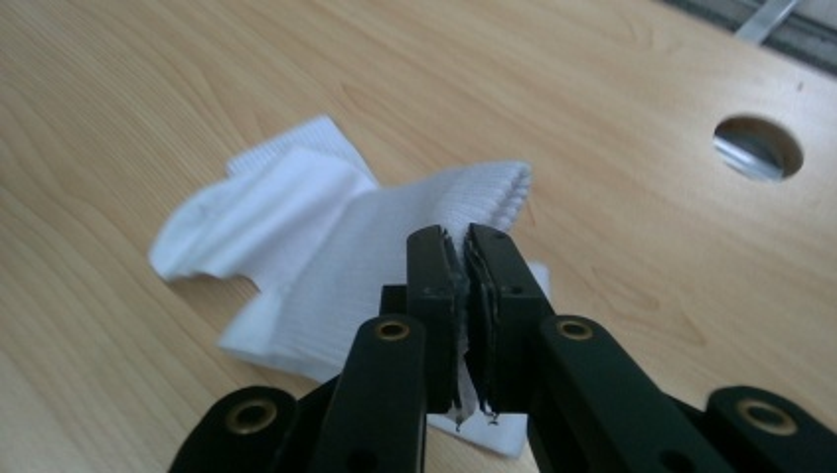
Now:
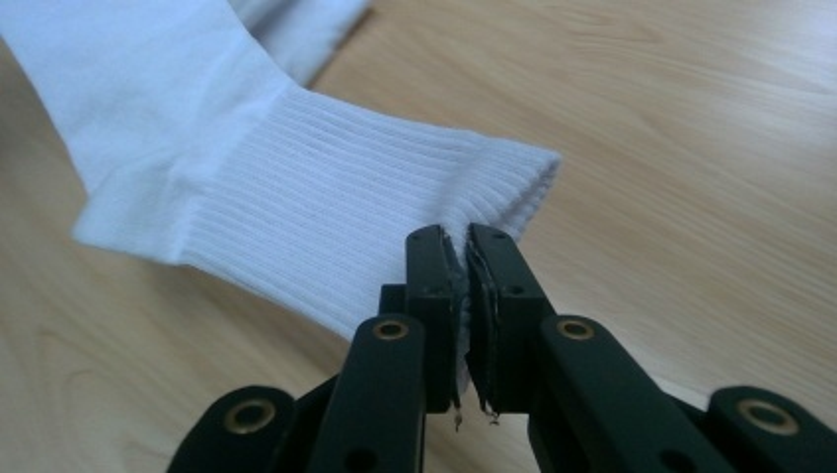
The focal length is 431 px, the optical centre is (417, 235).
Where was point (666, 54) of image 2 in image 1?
[705, 361]
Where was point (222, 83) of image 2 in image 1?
hidden
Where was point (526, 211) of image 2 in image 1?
moved
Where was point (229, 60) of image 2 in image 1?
hidden
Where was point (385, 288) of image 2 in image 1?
on the gripper
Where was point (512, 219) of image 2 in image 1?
moved
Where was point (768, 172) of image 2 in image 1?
out of view
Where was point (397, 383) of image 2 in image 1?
on the gripper
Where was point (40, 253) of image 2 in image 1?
out of view
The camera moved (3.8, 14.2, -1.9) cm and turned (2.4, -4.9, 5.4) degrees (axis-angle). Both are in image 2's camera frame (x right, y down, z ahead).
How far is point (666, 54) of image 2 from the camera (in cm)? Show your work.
Match in image 1: (705, 361)
Lens distortion: small
Without the rotation = (705, 361) rotated by (-2.4, 4.9, -5.4) degrees = (778, 358)
Shift in y = 358 - 54 = 304 px
Pixels from centre = 358 - 235 = 123 px
Depth = (focal length · move down - pixels from centre · move ahead) / shift = (431 · 14.2 - 123 · (-1.9)) / 304 = (6120.2 - (-233.7)) / 304 = 6353.9 / 304 = 20.9 cm
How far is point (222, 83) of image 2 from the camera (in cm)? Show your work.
Match in image 1: hidden, so can't triangulate
Depth ≈ 16.8 cm
